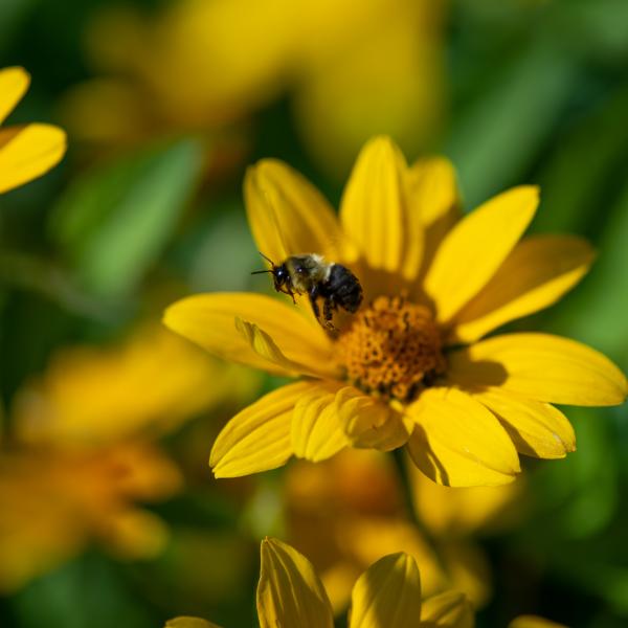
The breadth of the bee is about 7 mm.
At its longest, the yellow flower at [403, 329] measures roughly 61 mm.
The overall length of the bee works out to 15 mm.
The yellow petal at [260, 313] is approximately 9 mm in width.
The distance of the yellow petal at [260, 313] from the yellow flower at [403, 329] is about 21 mm.
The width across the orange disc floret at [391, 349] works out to 14 mm.
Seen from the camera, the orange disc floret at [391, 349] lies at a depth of 252 mm.
